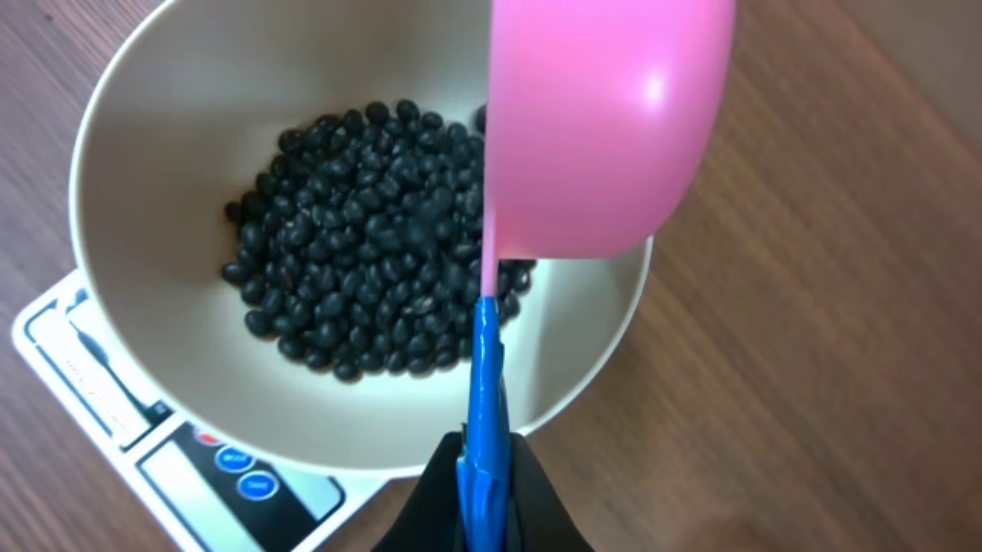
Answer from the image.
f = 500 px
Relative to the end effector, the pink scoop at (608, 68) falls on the right.
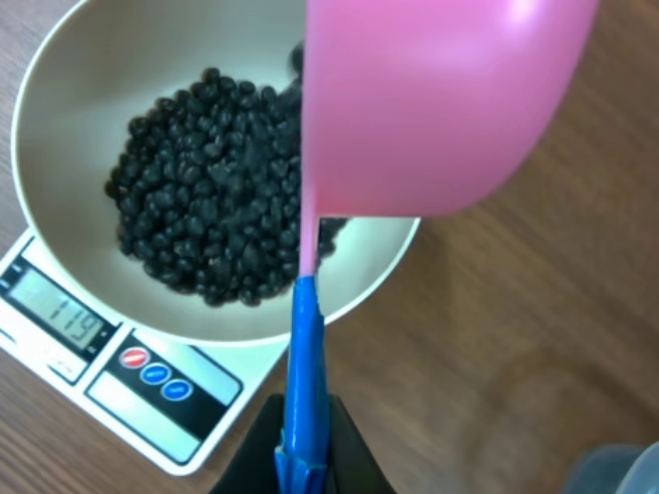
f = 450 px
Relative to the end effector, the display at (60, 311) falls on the left.
